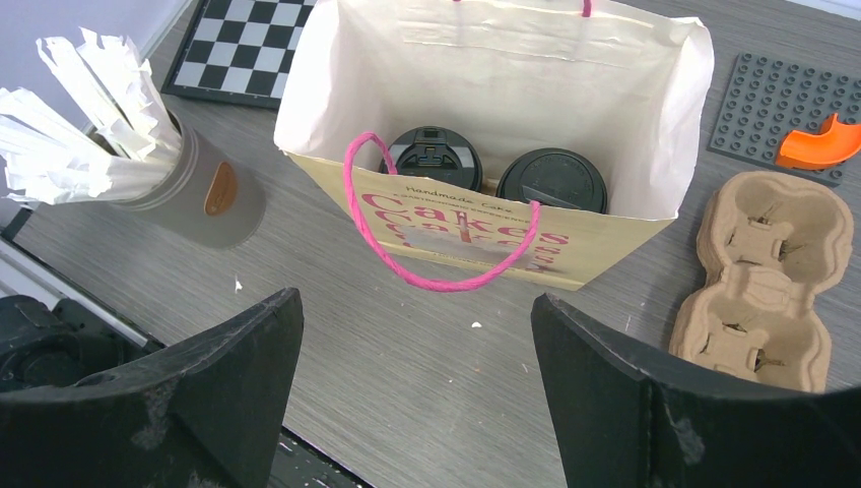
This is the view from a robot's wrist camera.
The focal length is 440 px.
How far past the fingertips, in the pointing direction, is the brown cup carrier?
0.195 m
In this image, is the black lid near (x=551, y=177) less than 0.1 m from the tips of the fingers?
Nope
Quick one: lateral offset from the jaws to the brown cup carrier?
Right: 0.337 m
